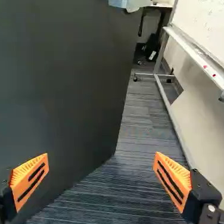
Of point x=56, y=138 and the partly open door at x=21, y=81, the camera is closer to the partly open door at x=21, y=81.
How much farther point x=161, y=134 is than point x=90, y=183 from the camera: 16.7 inches.
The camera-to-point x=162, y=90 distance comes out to 71.9 inches.
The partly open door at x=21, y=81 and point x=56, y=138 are 11.8 inches apart.
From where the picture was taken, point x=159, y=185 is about 40.5 inches away.
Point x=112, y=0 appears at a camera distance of 19.2 inches.
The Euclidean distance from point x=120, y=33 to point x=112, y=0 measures 4.8 inches.
